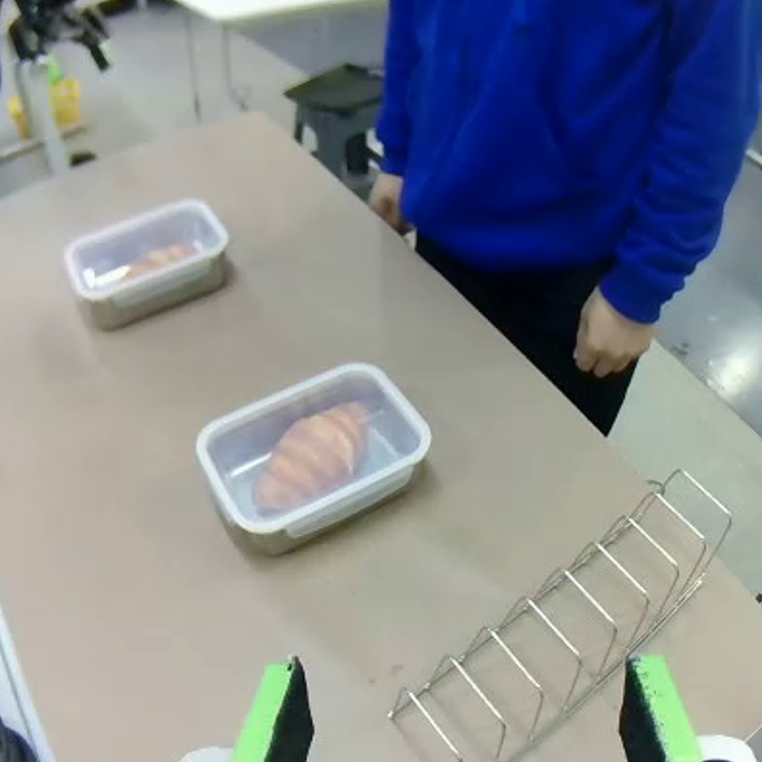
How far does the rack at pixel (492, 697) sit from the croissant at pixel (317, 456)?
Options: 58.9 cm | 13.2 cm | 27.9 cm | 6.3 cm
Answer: 27.9 cm
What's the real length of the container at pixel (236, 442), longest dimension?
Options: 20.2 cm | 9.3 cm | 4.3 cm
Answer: 20.2 cm
